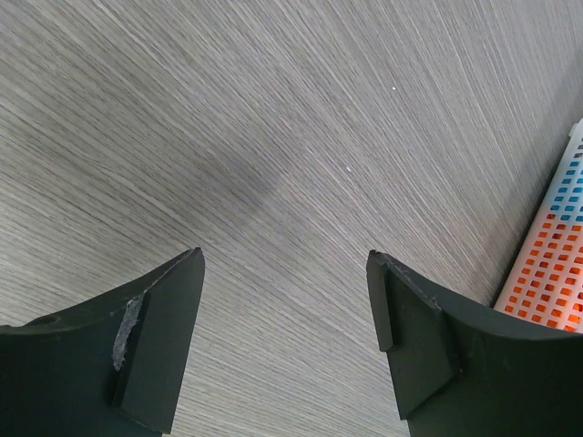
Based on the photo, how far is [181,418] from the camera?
0.200 m

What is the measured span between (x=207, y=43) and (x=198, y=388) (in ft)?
0.601

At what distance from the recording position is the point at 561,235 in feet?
1.117

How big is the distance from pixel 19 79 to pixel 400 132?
21.3 centimetres

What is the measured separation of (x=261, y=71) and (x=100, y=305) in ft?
0.467

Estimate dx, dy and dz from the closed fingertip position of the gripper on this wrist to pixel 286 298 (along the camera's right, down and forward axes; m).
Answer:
(-0.001, 0.032, 0.074)

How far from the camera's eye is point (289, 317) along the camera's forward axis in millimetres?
228

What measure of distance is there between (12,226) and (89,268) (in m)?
0.034

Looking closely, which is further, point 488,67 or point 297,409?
point 488,67

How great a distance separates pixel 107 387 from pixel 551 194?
0.434 meters

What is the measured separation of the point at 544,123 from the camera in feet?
1.179

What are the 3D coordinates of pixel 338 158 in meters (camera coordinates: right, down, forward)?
(0.029, -0.037, 0.224)

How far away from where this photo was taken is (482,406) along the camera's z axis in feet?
0.219

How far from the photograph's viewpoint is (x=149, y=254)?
17.3 centimetres

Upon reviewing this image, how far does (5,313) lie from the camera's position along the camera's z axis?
14.5 centimetres

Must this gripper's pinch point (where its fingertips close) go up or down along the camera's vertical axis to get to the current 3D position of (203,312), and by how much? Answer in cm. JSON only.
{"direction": "down", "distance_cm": 3.4}

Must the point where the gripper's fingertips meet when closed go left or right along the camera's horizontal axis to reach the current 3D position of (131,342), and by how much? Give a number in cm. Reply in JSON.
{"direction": "left", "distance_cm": 3.6}

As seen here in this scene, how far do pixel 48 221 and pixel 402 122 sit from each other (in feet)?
0.708

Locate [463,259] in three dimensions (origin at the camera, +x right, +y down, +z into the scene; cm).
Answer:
(15.7, 3.8, 32.6)

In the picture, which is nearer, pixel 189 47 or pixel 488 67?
pixel 189 47

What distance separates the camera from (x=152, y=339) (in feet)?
0.317

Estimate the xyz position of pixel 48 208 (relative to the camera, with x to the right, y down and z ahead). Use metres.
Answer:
(-0.101, -0.004, 0.146)

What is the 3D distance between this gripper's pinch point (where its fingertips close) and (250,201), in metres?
0.058

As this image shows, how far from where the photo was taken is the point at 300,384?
0.803 ft

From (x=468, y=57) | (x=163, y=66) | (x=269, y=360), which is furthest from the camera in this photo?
(x=468, y=57)

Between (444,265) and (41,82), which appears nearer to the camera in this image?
(41,82)

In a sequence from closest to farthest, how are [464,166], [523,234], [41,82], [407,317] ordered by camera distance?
[407,317] → [41,82] → [464,166] → [523,234]
